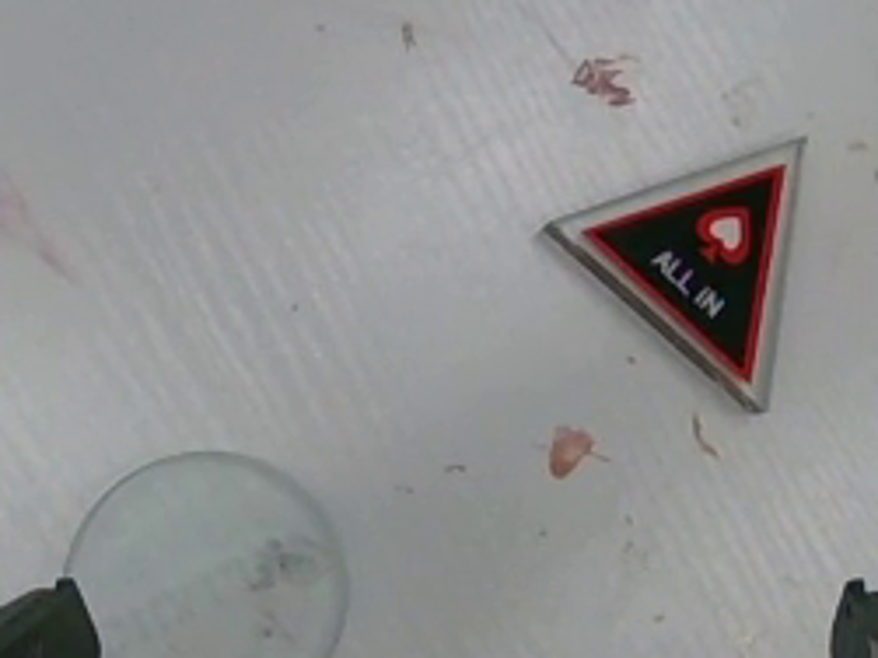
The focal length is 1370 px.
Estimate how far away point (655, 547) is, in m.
0.336
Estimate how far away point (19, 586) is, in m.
0.302
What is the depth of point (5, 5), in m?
0.305
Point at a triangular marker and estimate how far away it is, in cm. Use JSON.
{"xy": [690, 246], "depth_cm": 33.4}
